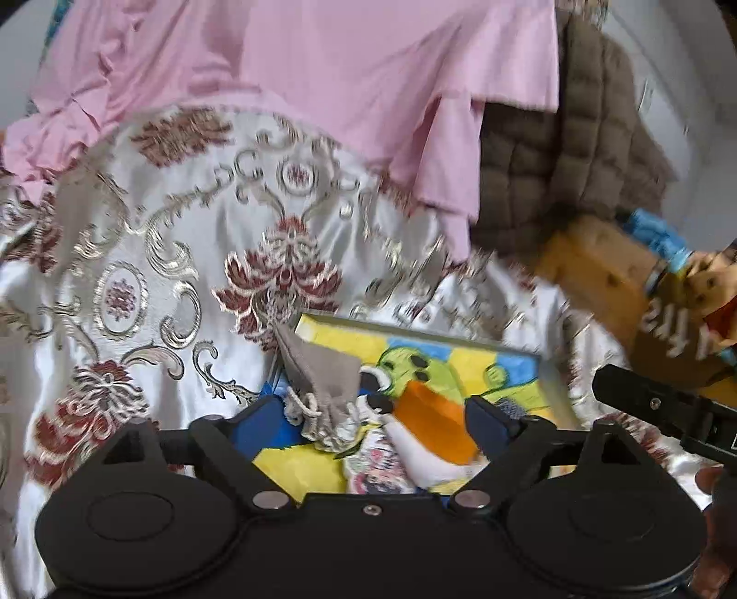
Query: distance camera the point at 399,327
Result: 44.5cm
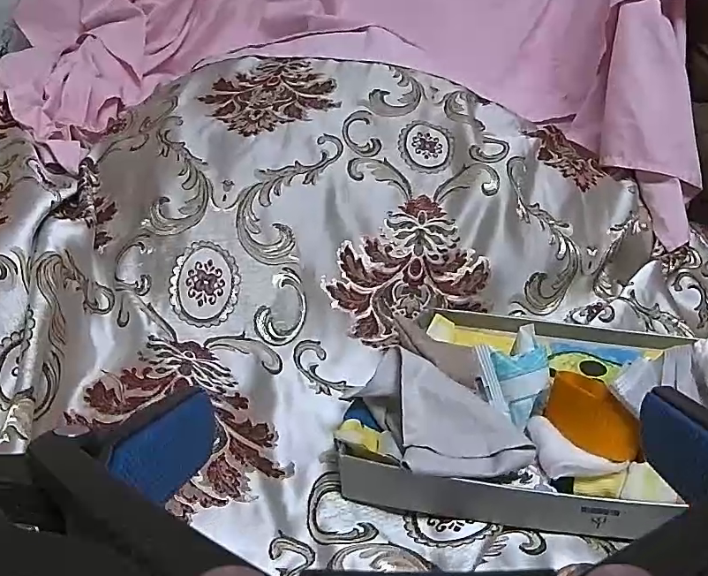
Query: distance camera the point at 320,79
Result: 78.2cm
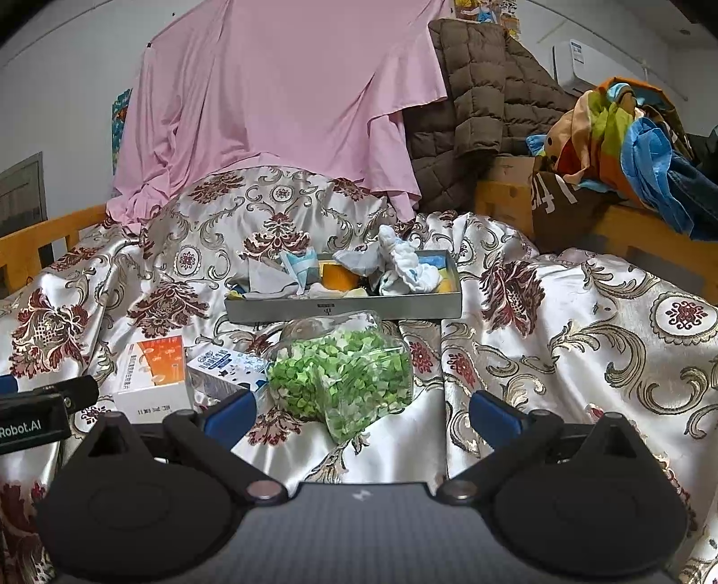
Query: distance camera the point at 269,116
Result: 102.3cm
